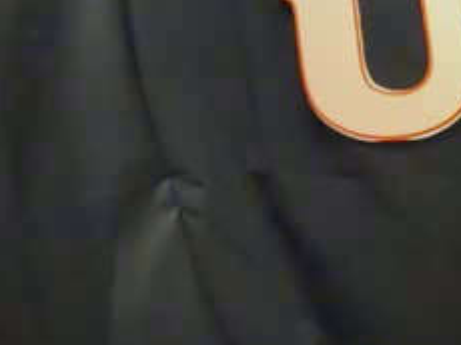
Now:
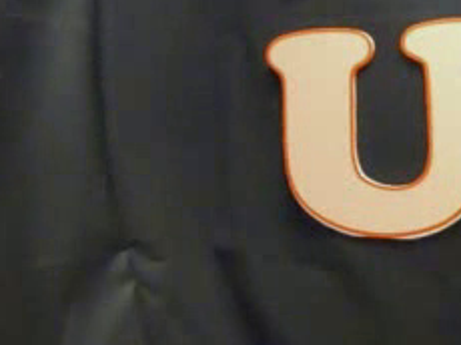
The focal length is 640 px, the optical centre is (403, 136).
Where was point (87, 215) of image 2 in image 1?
[129, 149]
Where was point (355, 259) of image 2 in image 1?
[374, 164]
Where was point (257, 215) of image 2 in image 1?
[282, 133]
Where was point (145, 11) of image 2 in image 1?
out of view
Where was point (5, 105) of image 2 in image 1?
[44, 57]
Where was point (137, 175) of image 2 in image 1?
[172, 109]
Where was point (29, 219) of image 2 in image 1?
[76, 155]
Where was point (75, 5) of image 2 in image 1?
out of view
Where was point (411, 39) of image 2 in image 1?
out of view
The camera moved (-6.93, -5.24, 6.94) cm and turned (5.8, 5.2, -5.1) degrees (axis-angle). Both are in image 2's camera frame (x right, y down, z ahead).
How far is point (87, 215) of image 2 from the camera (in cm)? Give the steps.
In image 1: (129, 149)
Lens distortion: too large to triangulate
Estimated depth ≈ 81.2 cm
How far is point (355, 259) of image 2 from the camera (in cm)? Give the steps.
In image 1: (374, 164)
Lens distortion: too large to triangulate
Estimated depth ≈ 83.6 cm
